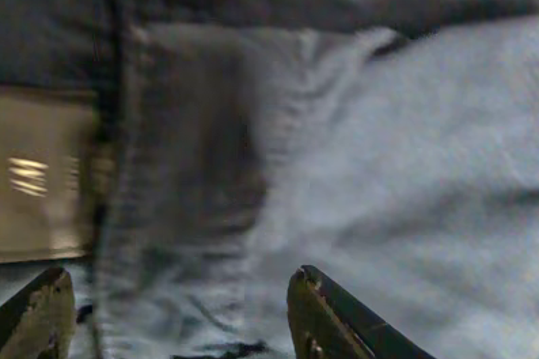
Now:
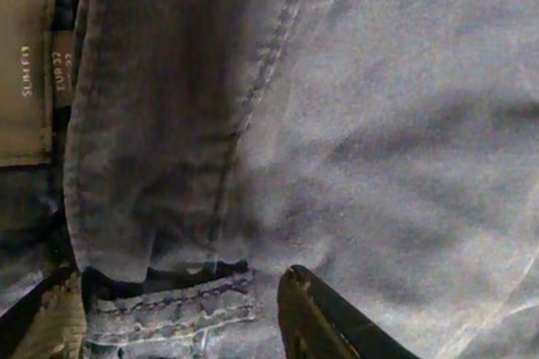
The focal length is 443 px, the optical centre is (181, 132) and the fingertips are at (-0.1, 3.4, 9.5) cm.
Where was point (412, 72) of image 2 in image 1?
[407, 167]
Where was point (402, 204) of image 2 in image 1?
[405, 286]
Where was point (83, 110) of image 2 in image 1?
[119, 211]
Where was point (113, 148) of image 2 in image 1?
[143, 241]
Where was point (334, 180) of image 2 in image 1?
[342, 263]
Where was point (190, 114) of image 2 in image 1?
[210, 210]
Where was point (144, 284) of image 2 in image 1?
out of view
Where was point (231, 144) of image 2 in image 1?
[247, 234]
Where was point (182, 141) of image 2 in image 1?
[203, 233]
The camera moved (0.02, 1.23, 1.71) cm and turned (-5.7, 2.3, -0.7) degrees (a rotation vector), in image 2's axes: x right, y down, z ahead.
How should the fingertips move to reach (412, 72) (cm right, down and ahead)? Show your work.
Match in image 1: (407, 167)
Lens distortion: small
Without the rotation = (407, 167) rotated by (5.7, -2.3, 0.7) degrees = (384, 125)
Disparity in y = 125 − 72 = 53 px
Pixels from centre = 125 − 132 = -7 px
Depth = (focal length × move down − pixels from centre × move ahead) / disparity = (443 × 1.23 − (-7) × 1.71) / 53 = (544.89 − (-11.97)) / 53 = 556.86 / 53 = 10.5 cm
Right of the camera = (x − centre x) × depth / focal length = (412 − 181) × 10.5 / 443 = 5.5 cm
Down from the camera = (y − centre y) × depth / focal length = (72 − 132) × 10.5 / 443 = -1.4 cm
Offset = (right, down, depth) − fingertips = (5.5, -1.4, 10.5) − (-0.1, 3.4, 9.5) = (5.6, -4.8, 1.0) cm
Between the fingers? no
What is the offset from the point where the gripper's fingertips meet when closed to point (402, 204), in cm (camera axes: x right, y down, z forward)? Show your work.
Match in image 1: (405, 286)
Lens distortion: small
Without the rotation = (405, 286) rotated by (5.7, -2.3, 0.7) degrees = (376, 238)
Disparity in y = 238 − 204 = 34 px
Pixels from centre = 238 − 132 = 106 px
Depth = (focal length × move down − pixels from centre × move ahead) / disparity = (443 × 1.23 − 106 × 1.71) / 34 = (544.89 − 181.26) / 34 = 363.63 / 34 = 10.7 cm
Right of the camera = (x − centre x) × depth / focal length = (402 − 181) × 10.7 / 443 = 5.3 cm
Down from the camera = (y − centre y) × depth / focal length = (204 − 132) × 10.7 / 443 = 1.7 cm
Offset = (right, down, depth) − fingertips = (5.3, 1.7, 10.7) − (-0.1, 3.4, 9.5) = (5.4, -1.7, 1.2) cm
Between the fingers? no
